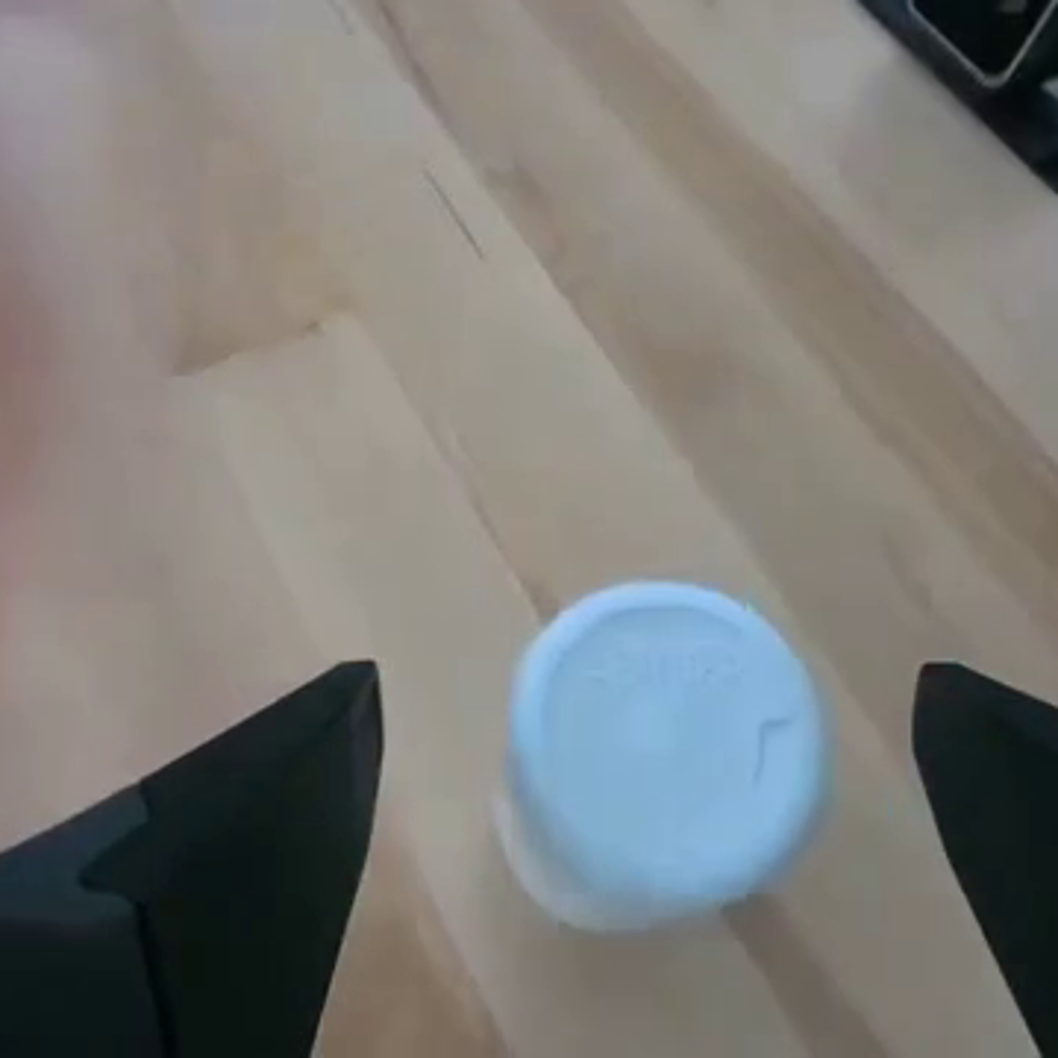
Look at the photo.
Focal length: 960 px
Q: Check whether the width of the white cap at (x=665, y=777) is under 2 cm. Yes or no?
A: no
